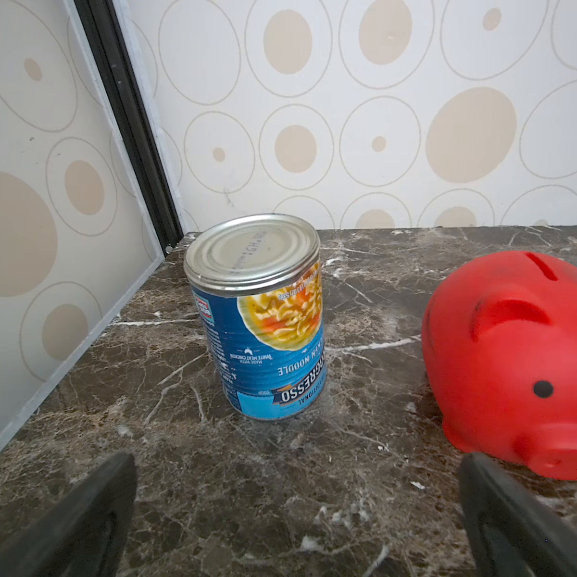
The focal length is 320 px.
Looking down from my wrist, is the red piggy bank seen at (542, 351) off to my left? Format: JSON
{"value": false}
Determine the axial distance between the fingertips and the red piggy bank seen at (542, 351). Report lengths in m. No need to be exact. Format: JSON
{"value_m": 0.05}
